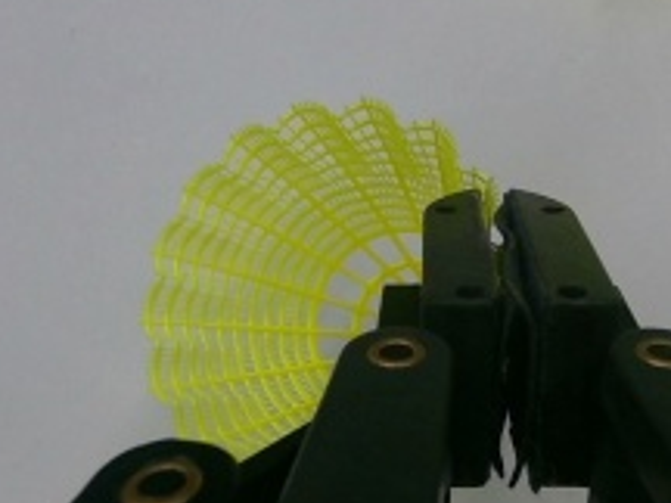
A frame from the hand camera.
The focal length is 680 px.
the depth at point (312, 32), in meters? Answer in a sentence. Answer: Point (312, 32) is at a depth of 0.242 m.
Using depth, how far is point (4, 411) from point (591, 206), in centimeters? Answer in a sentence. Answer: The actual distance between point (4, 411) and point (591, 206) is close to 17.2 cm.
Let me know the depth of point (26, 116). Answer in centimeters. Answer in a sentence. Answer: Along the camera's viewing axis, point (26, 116) is 25.4 cm out.
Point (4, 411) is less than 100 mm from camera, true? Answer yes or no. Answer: no
